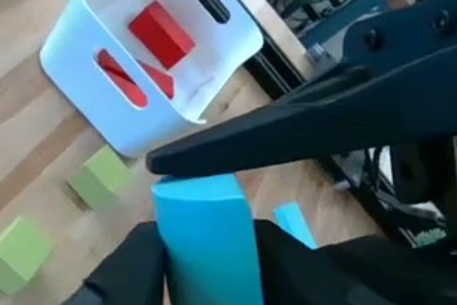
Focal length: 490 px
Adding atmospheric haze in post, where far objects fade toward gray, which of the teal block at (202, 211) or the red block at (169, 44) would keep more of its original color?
the teal block
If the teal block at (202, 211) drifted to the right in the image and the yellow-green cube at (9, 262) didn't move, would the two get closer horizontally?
no
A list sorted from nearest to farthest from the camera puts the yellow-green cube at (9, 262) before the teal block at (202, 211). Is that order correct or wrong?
wrong
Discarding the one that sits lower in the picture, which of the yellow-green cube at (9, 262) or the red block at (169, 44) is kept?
the red block
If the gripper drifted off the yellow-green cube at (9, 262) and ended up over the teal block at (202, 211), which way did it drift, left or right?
right
